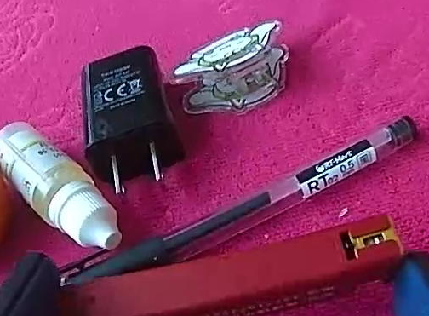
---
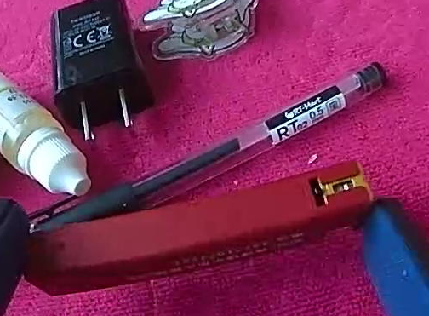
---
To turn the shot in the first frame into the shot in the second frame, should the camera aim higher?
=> No.
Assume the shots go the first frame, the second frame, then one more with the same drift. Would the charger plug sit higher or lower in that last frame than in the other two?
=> Higher.
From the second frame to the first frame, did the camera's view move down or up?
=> Up.
